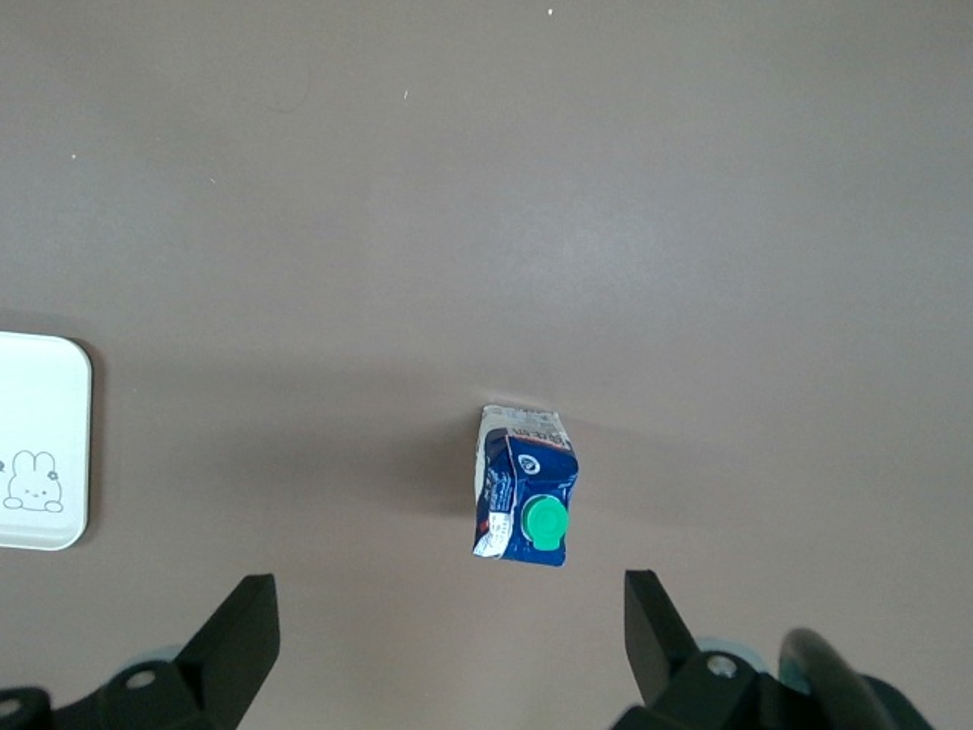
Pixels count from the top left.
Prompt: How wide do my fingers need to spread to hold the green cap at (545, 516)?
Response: 3.2 cm

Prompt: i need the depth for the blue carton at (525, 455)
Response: 42.5 cm

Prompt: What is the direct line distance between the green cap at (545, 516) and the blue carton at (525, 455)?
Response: 4.7 cm

